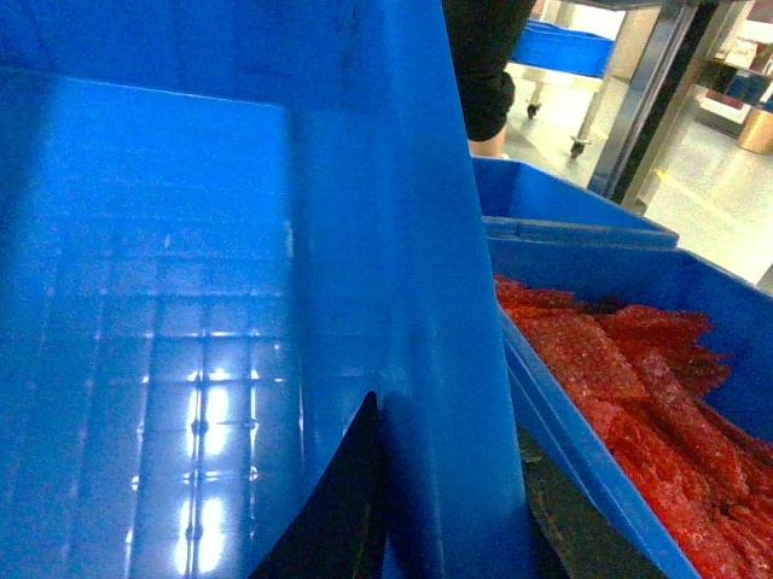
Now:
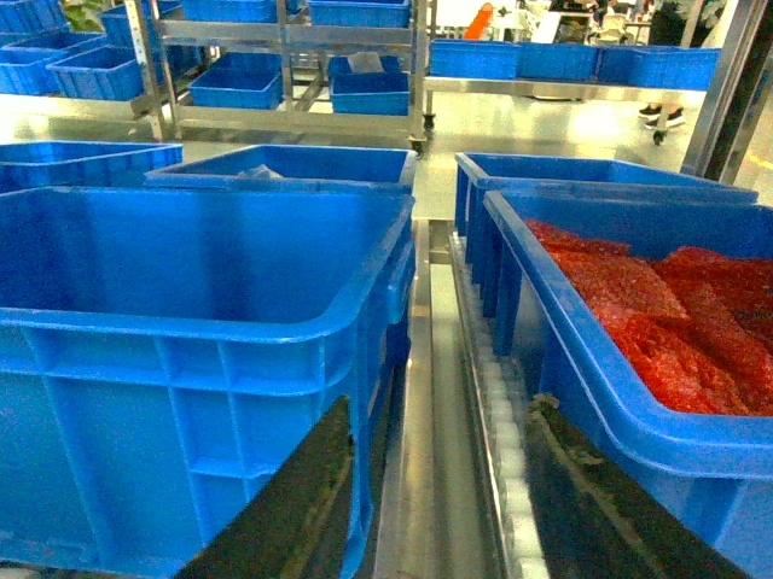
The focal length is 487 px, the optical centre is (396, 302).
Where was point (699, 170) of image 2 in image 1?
[610, 183]
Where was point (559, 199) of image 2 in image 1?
[505, 241]
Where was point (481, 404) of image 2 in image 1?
hidden
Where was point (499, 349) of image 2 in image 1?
hidden
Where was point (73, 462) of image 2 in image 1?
out of view
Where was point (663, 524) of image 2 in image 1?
on the gripper
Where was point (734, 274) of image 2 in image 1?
[671, 332]
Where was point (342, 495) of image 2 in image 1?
on the gripper
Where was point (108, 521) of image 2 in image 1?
out of view
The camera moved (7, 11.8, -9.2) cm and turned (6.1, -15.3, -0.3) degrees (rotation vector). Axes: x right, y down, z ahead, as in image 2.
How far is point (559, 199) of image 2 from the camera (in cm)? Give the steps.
Match in image 1: (505, 241)
Lens distortion: small
Corrected for the turn = (505, 241) rotated by (-6.1, 15.3, 0.3) degrees = (653, 291)
Shift in x = 653 - 559 = 94 px
Pixels from centre = 653 - 396 = 257 px
Depth = (focal length * move right - pixels from centre * move ahead) / shift = (487 * 7 - 257 * (-9.2)) / 94 = (3409 - (-2364.4)) / 94 = 5773.4 / 94 = 61.4 cm
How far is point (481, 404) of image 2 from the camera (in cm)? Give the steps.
Match in image 1: hidden, so can't triangulate
Depth: about 50.5 cm
